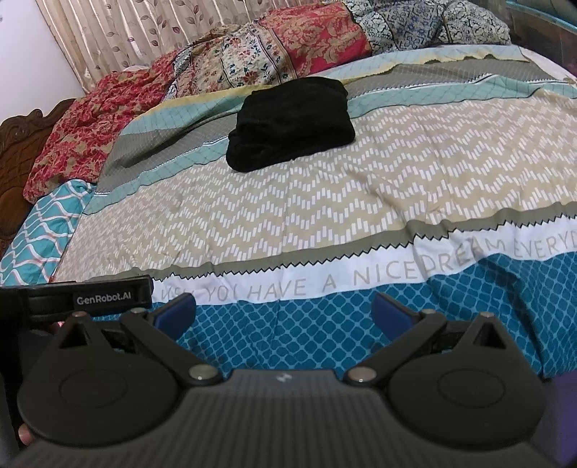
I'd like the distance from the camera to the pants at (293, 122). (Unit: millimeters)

387 millimetres

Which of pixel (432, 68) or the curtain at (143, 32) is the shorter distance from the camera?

Pixel (432, 68)

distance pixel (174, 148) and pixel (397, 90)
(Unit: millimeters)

569 millimetres

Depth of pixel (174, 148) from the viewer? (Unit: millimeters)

667 millimetres

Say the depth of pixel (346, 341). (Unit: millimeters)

198 millimetres

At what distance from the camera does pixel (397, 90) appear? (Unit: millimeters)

424 millimetres

